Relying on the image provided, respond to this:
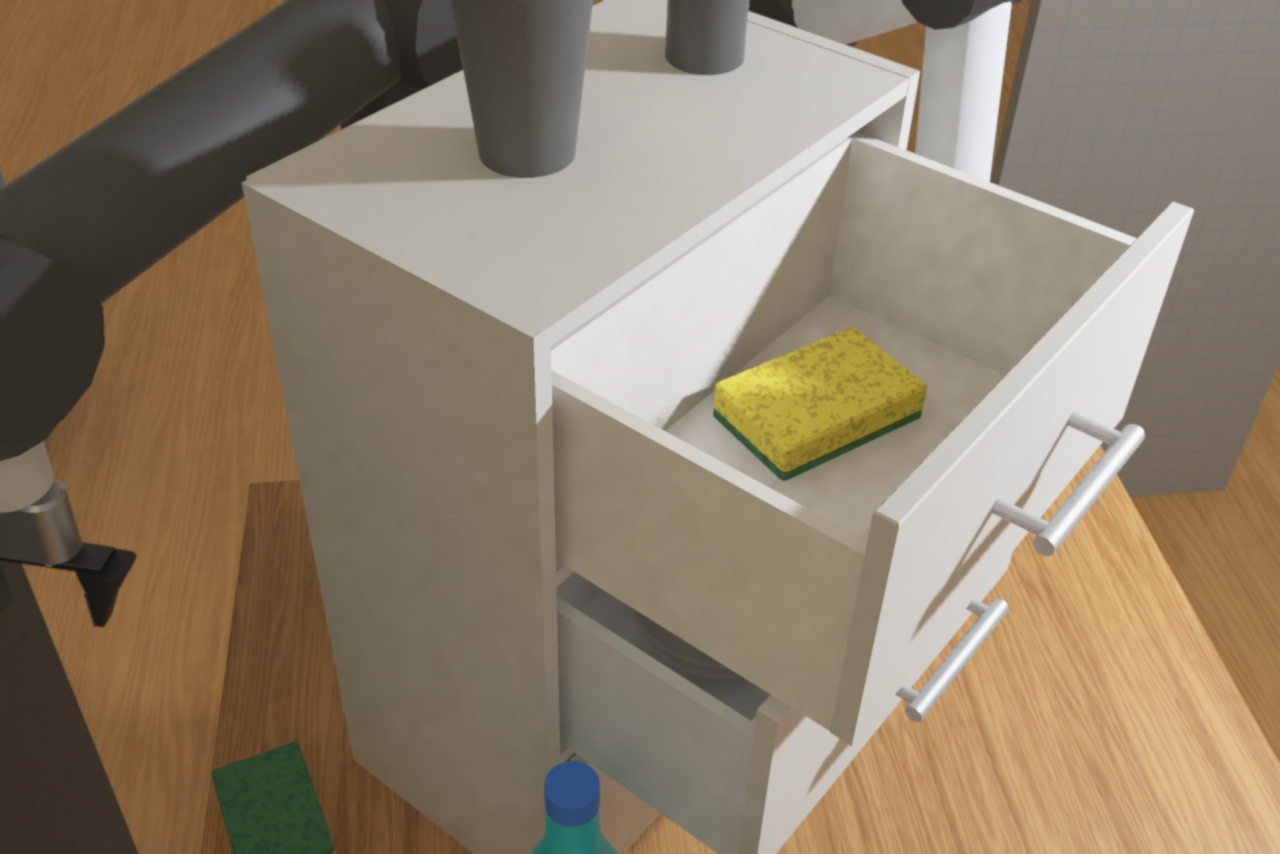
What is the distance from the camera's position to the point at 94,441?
8.435 feet

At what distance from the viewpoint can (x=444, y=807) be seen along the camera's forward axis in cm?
93.7

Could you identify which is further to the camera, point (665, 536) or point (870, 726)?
point (870, 726)

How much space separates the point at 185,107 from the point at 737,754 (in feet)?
1.54

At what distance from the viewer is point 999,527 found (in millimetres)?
670

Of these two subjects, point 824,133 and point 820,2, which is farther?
point 820,2

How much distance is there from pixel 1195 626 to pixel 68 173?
0.91 m

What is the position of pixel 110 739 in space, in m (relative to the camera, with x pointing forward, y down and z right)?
(2.066, 0.477, -0.809)

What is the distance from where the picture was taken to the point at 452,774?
898 mm

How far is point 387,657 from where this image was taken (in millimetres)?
867

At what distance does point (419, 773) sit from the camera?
36.78 inches

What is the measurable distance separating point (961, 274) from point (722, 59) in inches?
7.56

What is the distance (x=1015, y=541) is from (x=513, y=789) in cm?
35.0

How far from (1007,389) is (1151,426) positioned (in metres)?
1.96

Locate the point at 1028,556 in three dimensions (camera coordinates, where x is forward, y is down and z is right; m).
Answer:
(1.177, 0.113, 0.338)

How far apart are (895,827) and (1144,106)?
1366 millimetres

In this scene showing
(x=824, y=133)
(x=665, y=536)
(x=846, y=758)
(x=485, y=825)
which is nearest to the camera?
(x=665, y=536)

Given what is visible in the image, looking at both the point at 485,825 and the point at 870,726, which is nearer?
the point at 870,726

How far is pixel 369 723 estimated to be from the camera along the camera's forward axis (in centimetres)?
94.6

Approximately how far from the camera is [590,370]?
68.7cm

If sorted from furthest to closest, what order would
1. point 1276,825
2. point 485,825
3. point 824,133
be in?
point 1276,825 → point 485,825 → point 824,133

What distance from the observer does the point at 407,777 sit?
95.2 cm

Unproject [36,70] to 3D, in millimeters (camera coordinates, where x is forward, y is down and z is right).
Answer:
(3688, -972, -1646)
